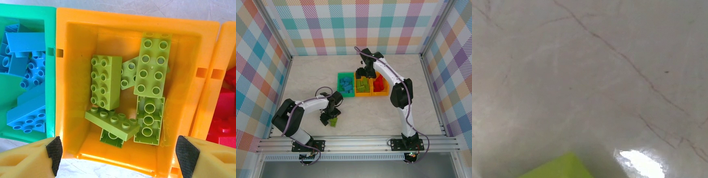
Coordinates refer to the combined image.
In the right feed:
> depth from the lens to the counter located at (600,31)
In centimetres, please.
About 6.5 centimetres
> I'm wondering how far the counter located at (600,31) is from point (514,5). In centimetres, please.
About 1.8 centimetres
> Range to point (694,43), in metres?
About 0.065 metres
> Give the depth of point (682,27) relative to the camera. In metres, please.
About 0.064 metres
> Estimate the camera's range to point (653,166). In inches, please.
About 3.1 inches
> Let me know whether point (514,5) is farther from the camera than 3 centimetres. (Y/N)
Y
